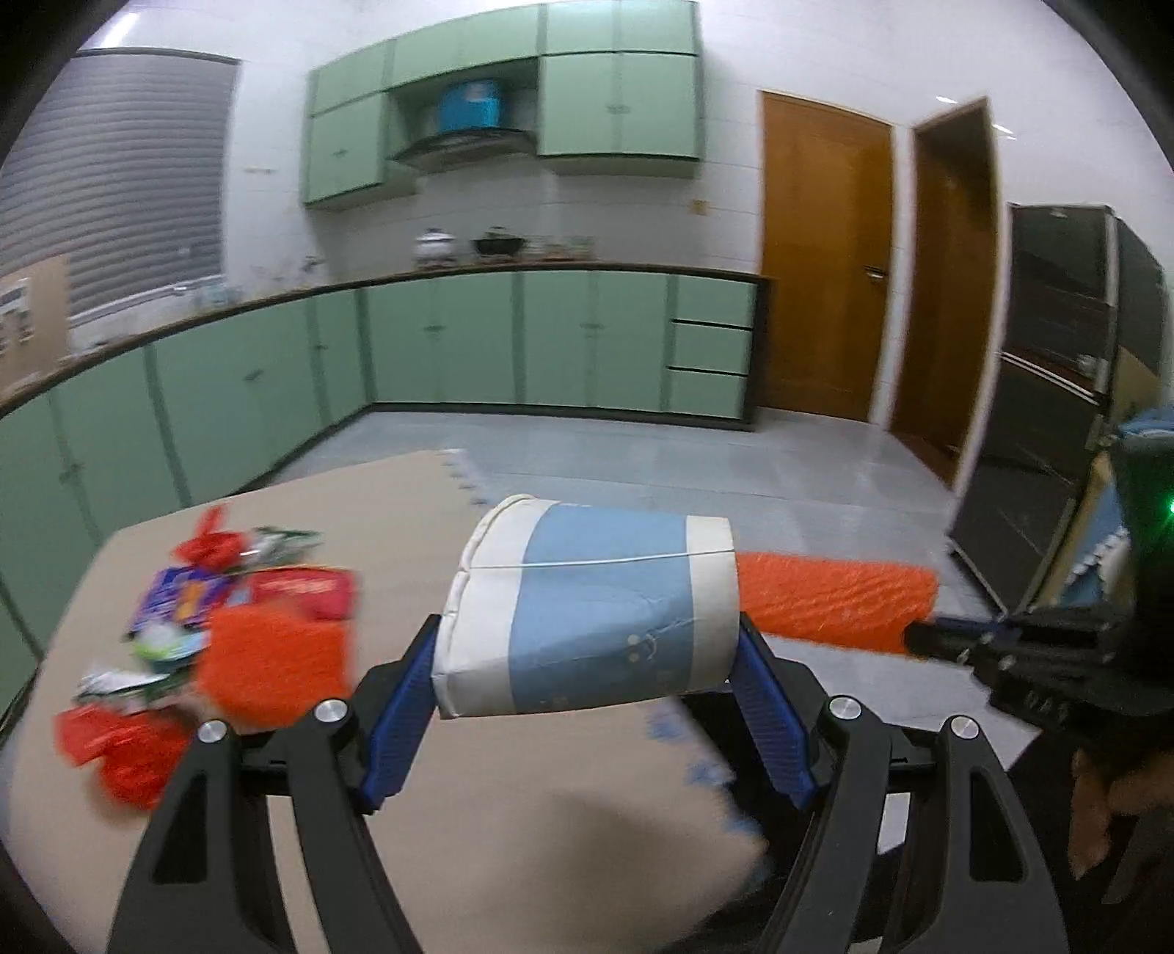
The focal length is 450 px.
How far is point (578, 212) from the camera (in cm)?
213.7
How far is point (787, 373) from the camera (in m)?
2.385
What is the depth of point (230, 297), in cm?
155.6
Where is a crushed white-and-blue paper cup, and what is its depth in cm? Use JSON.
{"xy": [572, 607], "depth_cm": 10.5}
